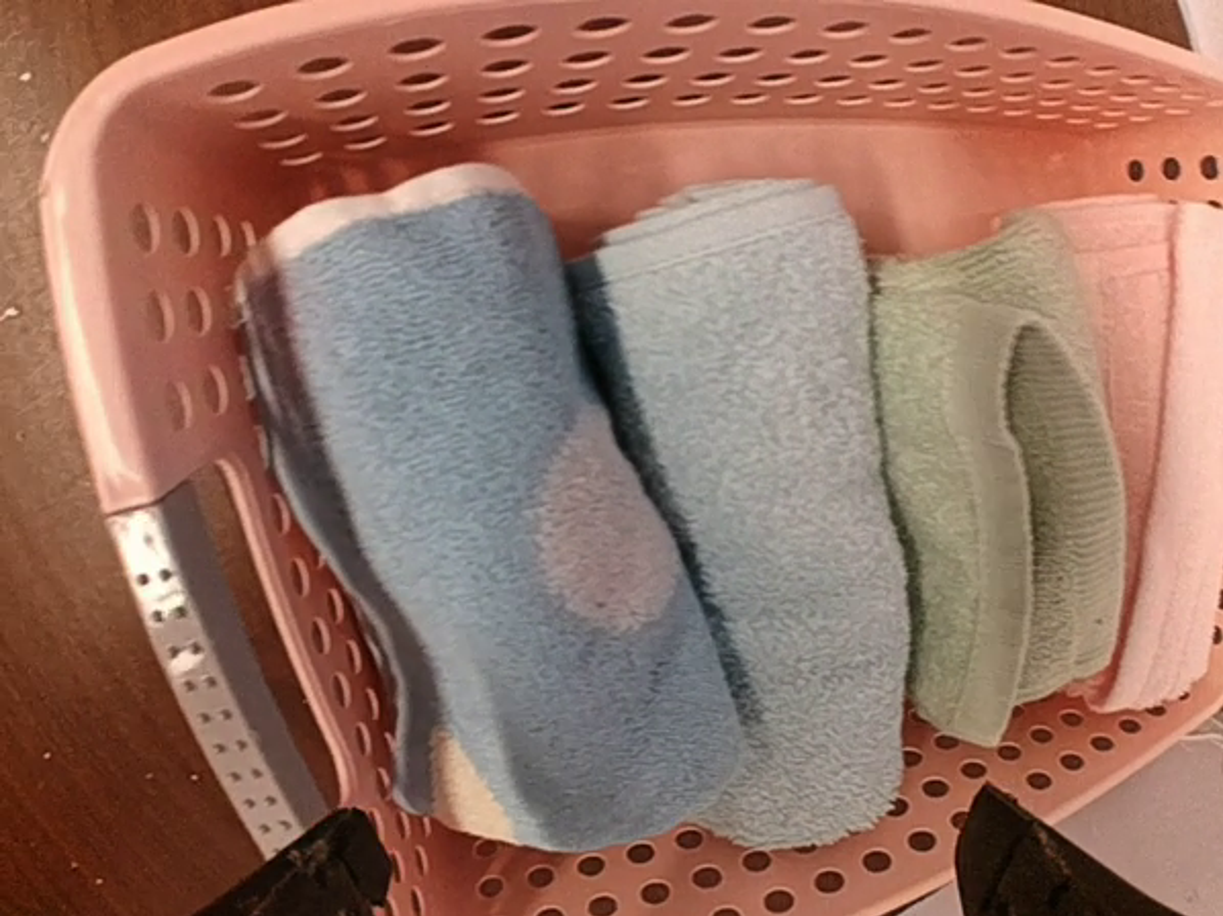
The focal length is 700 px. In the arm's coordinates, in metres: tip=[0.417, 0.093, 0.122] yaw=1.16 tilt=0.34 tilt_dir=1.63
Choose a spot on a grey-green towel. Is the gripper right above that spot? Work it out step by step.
Grey-green towel: pixel (1003, 461)
Where the gripper would land: (612, 719)
Gap right in the image: about 0.090 m
Gap up in the image: about 0.044 m
Image right, in the arm's axes = (cos(yaw), sin(yaw)) = (cos(1.16), sin(1.16)) = (0.399, 0.917)
Image up, in the arm's axes = (-sin(yaw), cos(yaw)) = (-0.917, 0.399)
Move = gap right * image right + gap up * image up = 0.090 * (0.399, 0.917) + 0.044 * (-0.917, 0.399) = (-0.004, 0.100) m
Goal = tip + move = (0.417, 0.093) + (-0.004, 0.100) = (0.413, 0.193) m
Distance to move = sqrt((-0.004)^2 + 0.100^2) = 0.100 m
Lined up (within 0.02 m)? 0.100 >= 0.02, so no
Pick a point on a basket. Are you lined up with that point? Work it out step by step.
Basket: pixel (952, 113)
Where the gripper would land: (612, 719)
Gap right in the image: about 0.116 m
Gap up in the image: about 0.137 m
Image right, in the arm's axes = (cos(yaw), sin(yaw)) = (cos(1.16), sin(1.16)) = (0.399, 0.917)
Image up, in the arm's axes = (-sin(yaw), cos(yaw)) = (-0.917, 0.399)
Move = gap right * image right + gap up * image up = 0.116 * (0.399, 0.917) + 0.137 * (-0.917, 0.399) = (-0.079, 0.161) m
Goal = tip + move = (0.417, 0.093) + (-0.079, 0.161) = (0.338, 0.254) m
Distance to move = sqrt((-0.079)^2 + 0.161^2) = 0.179 m
Lined up (within 0.02 m)? 0.179 >= 0.02, so no
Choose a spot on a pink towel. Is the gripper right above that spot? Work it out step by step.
Pink towel: pixel (1170, 389)
Where the gripper would land: (612, 719)
Gap right in the image: about 0.157 m
Gap up in the image: about 0.060 m
Image right, in the arm's axes = (cos(yaw), sin(yaw)) = (cos(1.16), sin(1.16)) = (0.399, 0.917)
Image up, in the arm's axes = (-sin(yaw), cos(yaw)) = (-0.917, 0.399)
Move = gap right * image right + gap up * image up = 0.157 * (0.399, 0.917) + 0.060 * (-0.917, 0.399) = (0.008, 0.168) m
Goal = tip + move = (0.417, 0.093) + (0.008, 0.168) = (0.425, 0.261) m
Distance to move = sqrt(0.008^2 + 0.168^2) = 0.168 m
Lined up (within 0.02 m)? 0.168 >= 0.02, so no
